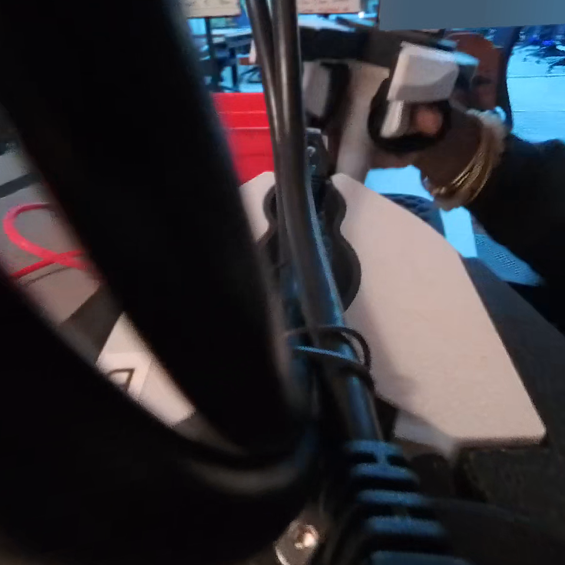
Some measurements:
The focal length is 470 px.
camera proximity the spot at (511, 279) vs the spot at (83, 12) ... spot at (83, 12)
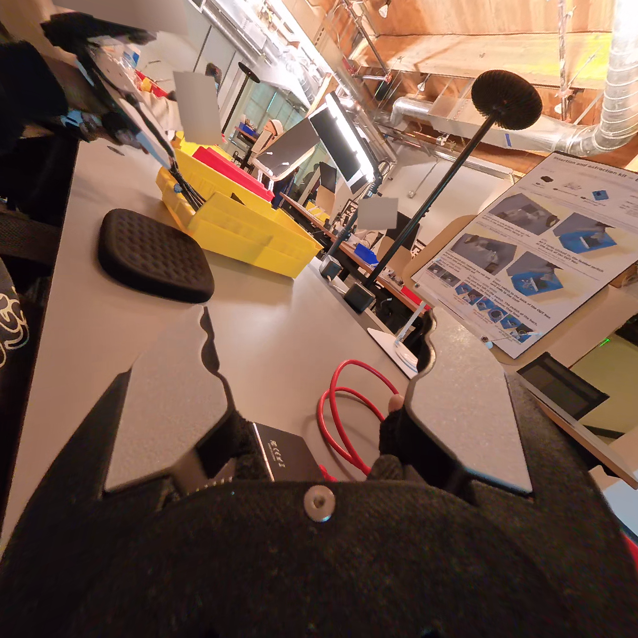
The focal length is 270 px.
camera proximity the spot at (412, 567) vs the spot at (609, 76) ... spot at (412, 567)
